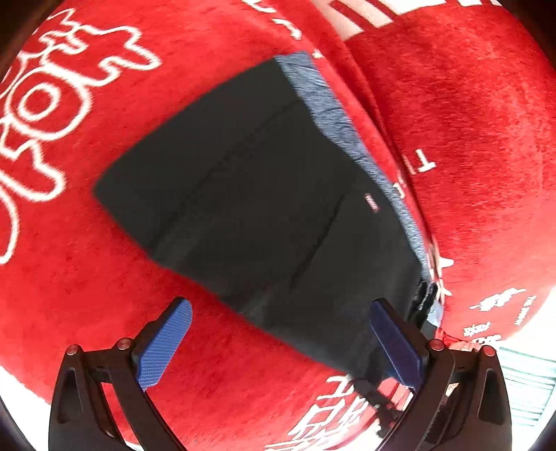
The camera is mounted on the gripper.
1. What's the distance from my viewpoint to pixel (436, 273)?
Roughly 43.3 centimeters.
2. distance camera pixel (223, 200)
It's about 11.4 centimeters away.
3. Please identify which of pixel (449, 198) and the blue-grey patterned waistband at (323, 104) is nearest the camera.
The blue-grey patterned waistband at (323, 104), by the look of it.
